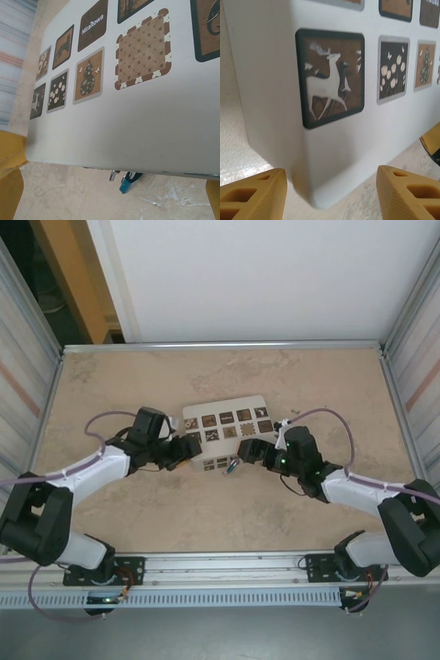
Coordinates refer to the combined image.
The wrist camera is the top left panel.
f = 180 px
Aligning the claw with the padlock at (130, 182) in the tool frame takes two centimetres to the right and eight centimetres down.
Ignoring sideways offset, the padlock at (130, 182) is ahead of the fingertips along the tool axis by seven centimetres.
